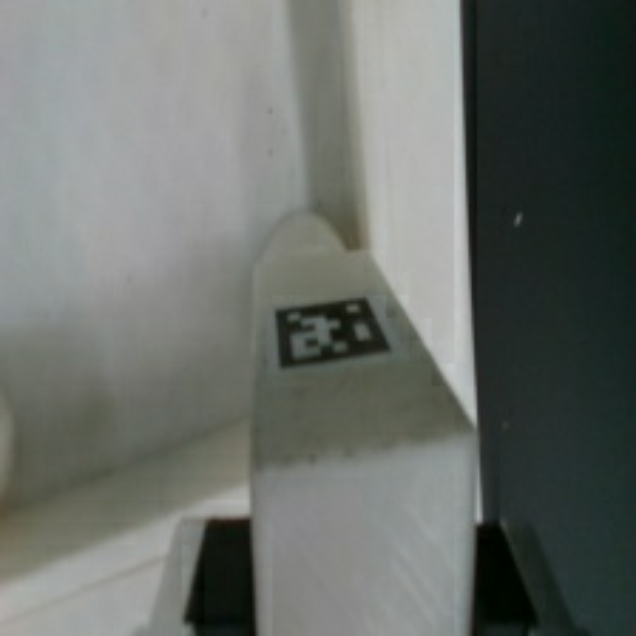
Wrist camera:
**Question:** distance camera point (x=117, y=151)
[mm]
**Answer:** 133 mm.

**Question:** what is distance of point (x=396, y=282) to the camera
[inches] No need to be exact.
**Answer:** 5 in.

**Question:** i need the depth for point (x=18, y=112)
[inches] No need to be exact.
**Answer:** 5 in.

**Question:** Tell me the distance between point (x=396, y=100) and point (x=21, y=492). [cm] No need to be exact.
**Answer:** 14 cm.

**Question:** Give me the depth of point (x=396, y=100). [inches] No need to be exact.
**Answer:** 4 in.

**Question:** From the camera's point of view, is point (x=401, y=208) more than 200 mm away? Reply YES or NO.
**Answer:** NO.

